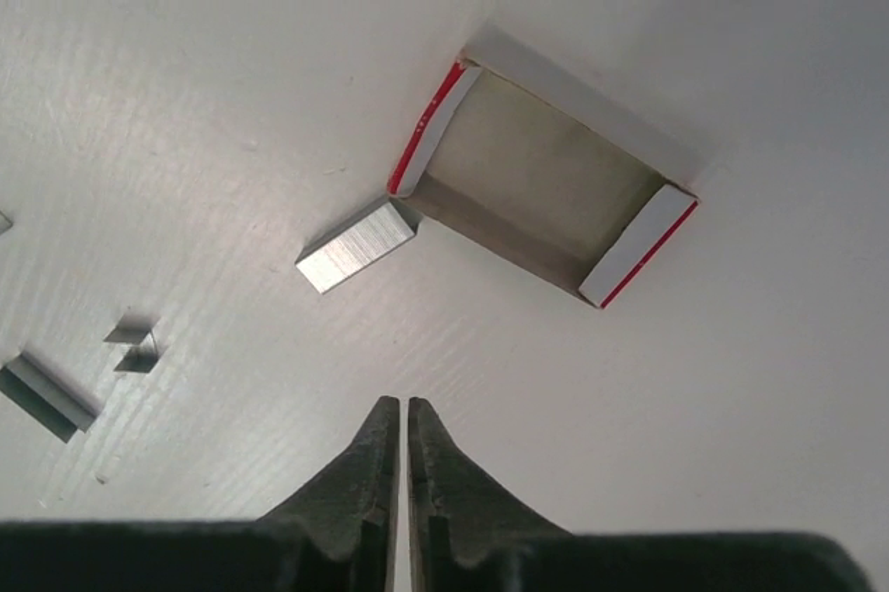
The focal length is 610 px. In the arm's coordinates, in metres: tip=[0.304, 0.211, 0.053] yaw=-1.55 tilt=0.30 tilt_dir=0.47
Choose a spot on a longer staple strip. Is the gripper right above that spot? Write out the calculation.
Longer staple strip: pixel (356, 246)
Where the gripper would land: (420, 312)
Gap right in the image ≈ -0.019 m
Gap up in the image ≈ 0.022 m
Image right, in the arm's axes = (cos(yaw), sin(yaw)) = (cos(-1.55), sin(-1.55)) = (0.021, -1.000)
Image up, in the arm's axes = (-sin(yaw), cos(yaw)) = (1.000, 0.021)
Move = gap right × image right + gap up × image up = -0.019 × (0.021, -1.000) + 0.022 × (1.000, 0.021) = (0.022, 0.019) m
New position = tip + move = (0.304, 0.211) + (0.022, 0.019) = (0.326, 0.230) m
Distance to move = √(0.022² + 0.019²) = 0.029 m
Lined up (within 0.02 m)? 0.029 ≥ 0.02, so no
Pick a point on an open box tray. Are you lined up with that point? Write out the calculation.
Open box tray: pixel (546, 183)
Where the gripper would land: (420, 312)
Gap right in the image ≈ 0.032 m
Gap up in the image ≈ 0.043 m
Image right, in the arm's axes = (cos(yaw), sin(yaw)) = (cos(-1.55), sin(-1.55)) = (0.021, -1.000)
Image up, in the arm's axes = (-sin(yaw), cos(yaw)) = (1.000, 0.021)
Move = gap right × image right + gap up × image up = 0.032 × (0.021, -1.000) + 0.043 × (1.000, 0.021) = (0.044, -0.031) m
New position = tip + move = (0.304, 0.211) + (0.044, -0.031) = (0.348, 0.180) m
Distance to move = √(0.044² + (-0.031)²) = 0.054 m
Lined up (within 0.02 m)? 0.054 ≥ 0.02, so no
